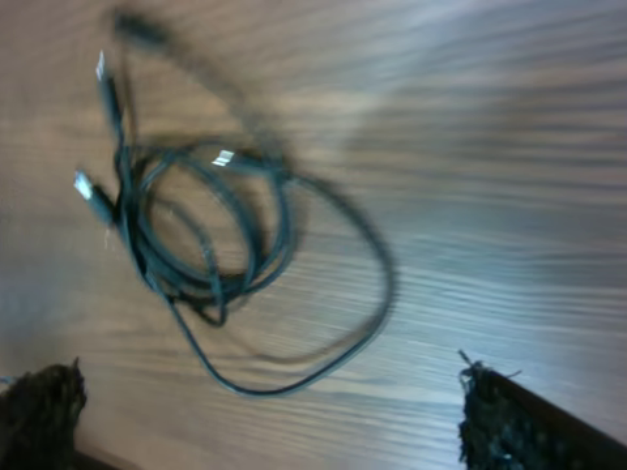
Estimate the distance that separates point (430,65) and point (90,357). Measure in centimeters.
36.5 centimetres
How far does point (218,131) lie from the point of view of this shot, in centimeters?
22.3 centimetres
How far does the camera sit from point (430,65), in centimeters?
17.5 centimetres
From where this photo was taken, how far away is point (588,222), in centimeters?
17.7 centimetres
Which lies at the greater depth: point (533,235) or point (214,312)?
Point (214,312)
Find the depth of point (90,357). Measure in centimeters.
37.0 centimetres
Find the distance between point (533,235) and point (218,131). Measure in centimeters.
15.8 centimetres
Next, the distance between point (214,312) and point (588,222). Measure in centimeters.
21.2 centimetres
